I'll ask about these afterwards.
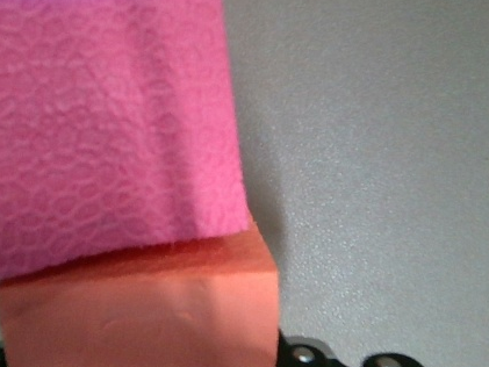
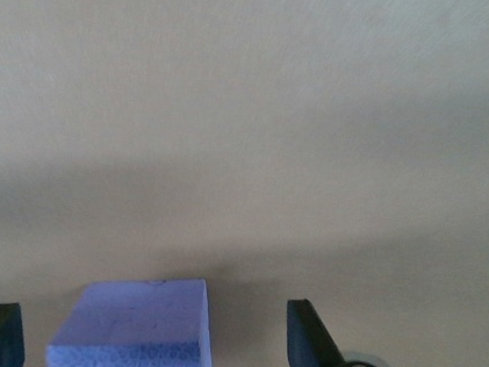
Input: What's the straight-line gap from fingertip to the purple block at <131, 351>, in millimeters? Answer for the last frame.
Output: 18 mm
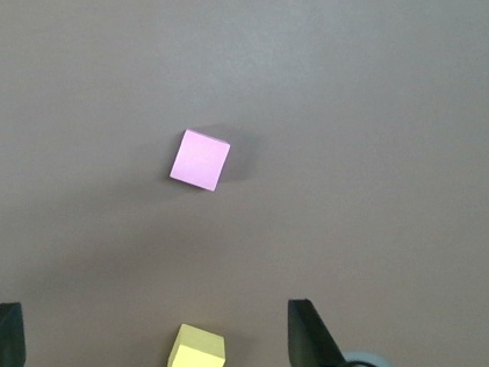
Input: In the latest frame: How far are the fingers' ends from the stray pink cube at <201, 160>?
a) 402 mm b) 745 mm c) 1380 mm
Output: a)
